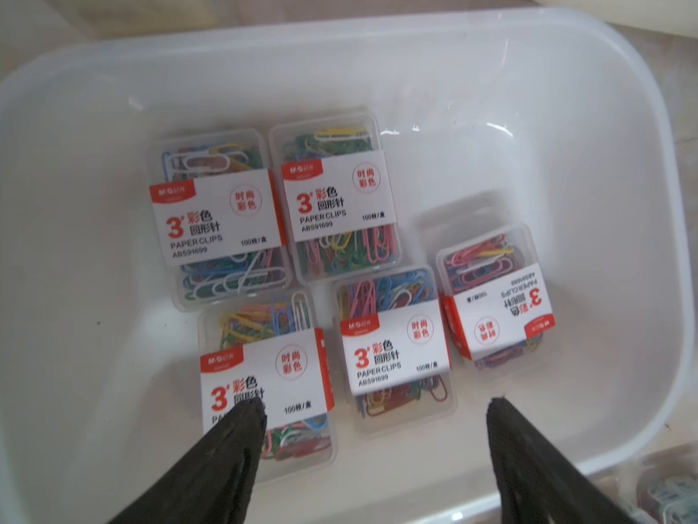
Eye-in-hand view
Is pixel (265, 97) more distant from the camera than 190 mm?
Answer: No
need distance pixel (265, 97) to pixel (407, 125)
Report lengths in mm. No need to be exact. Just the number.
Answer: 70
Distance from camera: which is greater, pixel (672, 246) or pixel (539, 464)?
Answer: pixel (672, 246)
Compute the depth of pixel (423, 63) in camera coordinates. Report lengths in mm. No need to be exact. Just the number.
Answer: 109
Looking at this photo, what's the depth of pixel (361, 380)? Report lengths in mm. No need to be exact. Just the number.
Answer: 130
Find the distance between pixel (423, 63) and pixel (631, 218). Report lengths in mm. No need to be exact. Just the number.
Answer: 113
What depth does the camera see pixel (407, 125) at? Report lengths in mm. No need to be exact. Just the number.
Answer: 146
